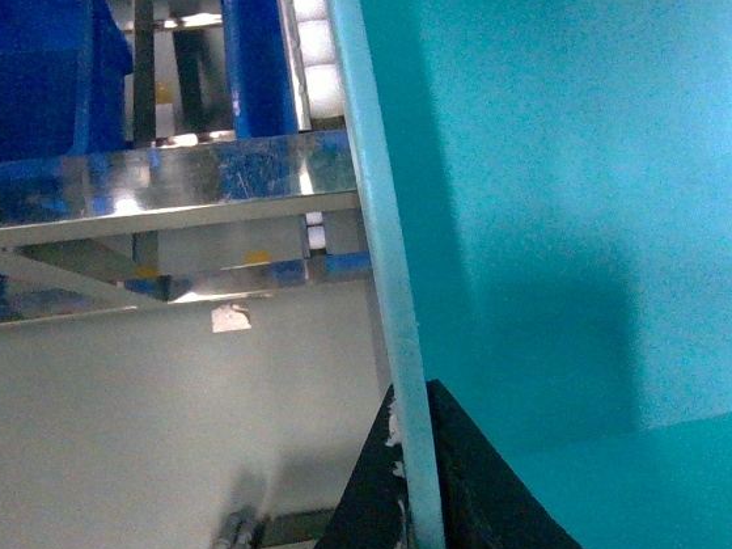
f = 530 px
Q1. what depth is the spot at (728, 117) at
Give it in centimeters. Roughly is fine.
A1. 18 centimeters

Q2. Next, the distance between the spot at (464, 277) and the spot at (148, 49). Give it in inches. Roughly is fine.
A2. 33 inches

